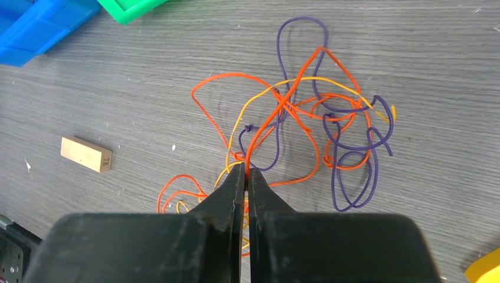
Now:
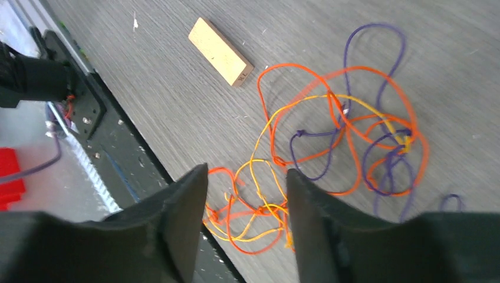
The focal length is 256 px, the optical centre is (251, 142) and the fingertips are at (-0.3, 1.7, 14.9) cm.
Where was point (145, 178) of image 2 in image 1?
out of view
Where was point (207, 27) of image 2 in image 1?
[69, 141]
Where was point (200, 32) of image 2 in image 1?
[66, 146]
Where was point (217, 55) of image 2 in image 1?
[82, 156]
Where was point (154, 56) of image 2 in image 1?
[49, 182]
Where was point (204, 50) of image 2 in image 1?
[74, 158]
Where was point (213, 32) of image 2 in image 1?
[73, 142]
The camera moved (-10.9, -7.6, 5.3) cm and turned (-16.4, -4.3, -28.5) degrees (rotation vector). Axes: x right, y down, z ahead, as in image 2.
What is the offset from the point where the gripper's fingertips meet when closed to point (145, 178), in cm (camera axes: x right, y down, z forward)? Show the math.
Same point in image 1: out of view, so can't triangulate
Depth ≈ 32.9 cm
Right of the camera = (x - centre x) · depth / focal length = (145 - 251) · 32.9 / 256 = -13.6 cm
Down from the camera = (y - centre y) · depth / focal length = (178 - 142) · 32.9 / 256 = 4.6 cm
Offset = (right, down, depth) - fingertips = (-13.6, 4.6, 32.9) - (-0.3, 1.7, 14.9) = (-13.3, 2.9, 18.0) cm
Would closing now pinch that exact spot? no
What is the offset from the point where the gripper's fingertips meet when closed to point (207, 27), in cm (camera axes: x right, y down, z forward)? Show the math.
Same point in image 1: (69, 141)
Lens distortion: small
Without the rotation = (69, 141) rotated by (16.4, 4.3, 28.5) degrees = (122, -18)
Disparity in x = 122 - 207 = -85 px
Pixels from centre = 122 - 251 = -129 px
Depth = (focal length · move right - pixels from centre · move ahead) / disparity = (256 · (-10.9) - (-129) · 5.3) / (-85) = (-2790.4 - (-683.7)) / (-85) = -2106.7 / (-85) = 24.8 cm
Right of the camera = (x - centre x) · depth / focal length = (207 - 251) · 24.8 / 256 = -4.3 cm
Down from the camera = (y - centre y) · depth / focal length = (27 - 142) · 24.8 / 256 = -11.1 cm
Offset = (right, down, depth) - fingertips = (-4.3, -11.1, 24.8) - (-0.3, 1.7, 14.9) = (-4.0, -12.8, 9.9) cm
Would closing now pinch that exact spot? no
